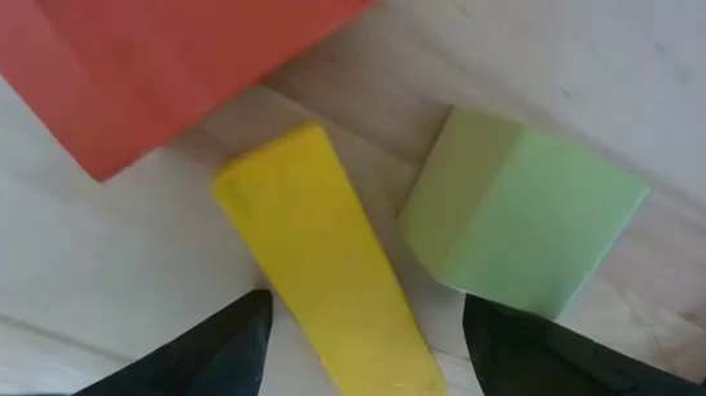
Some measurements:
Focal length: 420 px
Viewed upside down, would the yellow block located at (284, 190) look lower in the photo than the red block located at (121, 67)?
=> No.
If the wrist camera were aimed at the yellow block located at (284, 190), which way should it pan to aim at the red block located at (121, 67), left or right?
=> Left.
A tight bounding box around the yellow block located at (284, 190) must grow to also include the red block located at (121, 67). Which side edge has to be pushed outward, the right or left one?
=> Left.
